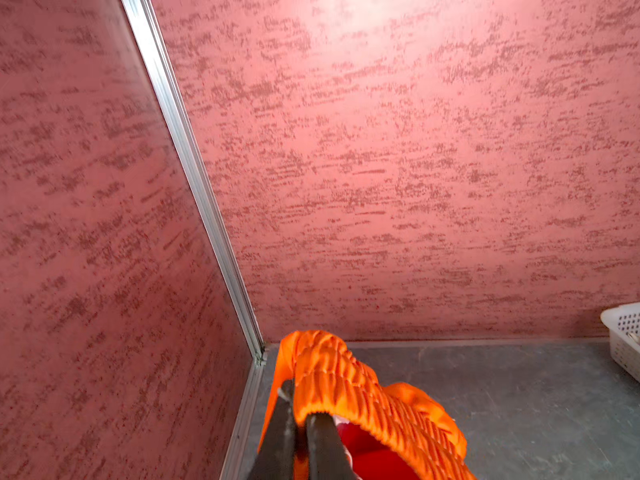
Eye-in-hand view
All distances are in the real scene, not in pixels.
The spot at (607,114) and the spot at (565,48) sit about 13.5 centimetres from each other.
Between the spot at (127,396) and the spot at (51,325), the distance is 15.2 centimetres.
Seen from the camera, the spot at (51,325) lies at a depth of 27.8 centimetres.
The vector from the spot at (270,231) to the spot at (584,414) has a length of 74.4 centimetres.
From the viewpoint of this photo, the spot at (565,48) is 43.6 centimetres away.
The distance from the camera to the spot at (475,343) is 74.5 centimetres.
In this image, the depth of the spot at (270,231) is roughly 63.9 centimetres.
